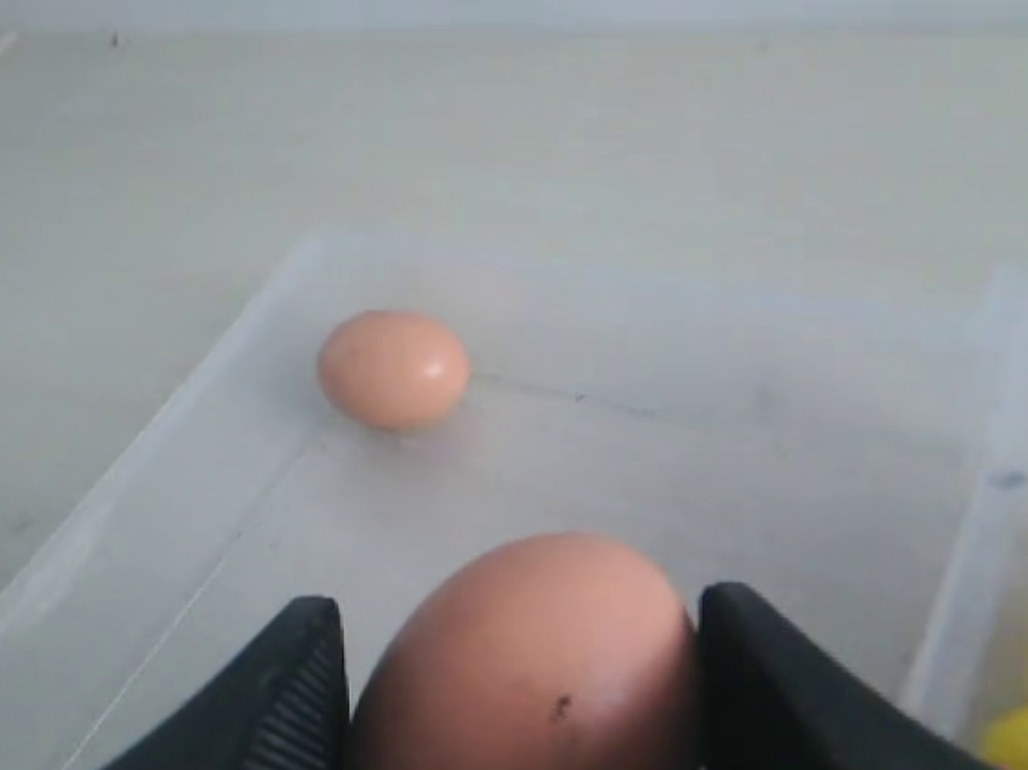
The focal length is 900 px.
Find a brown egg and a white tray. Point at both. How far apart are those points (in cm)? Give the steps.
Brown egg: pixel (528, 736), depth ≈ 9.5 cm
White tray: pixel (822, 451), depth ≈ 29.6 cm
Difference across the image ≈ 10.3 cm
Depth difference = 29.6 - 9.5 = 20.1 cm
Total distance = √(difference across the image² + depth difference²) = √(10.3² + 20.1²) = 22.6 cm
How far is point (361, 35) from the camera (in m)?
0.56
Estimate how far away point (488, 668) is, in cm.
9.9
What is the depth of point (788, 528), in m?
0.28
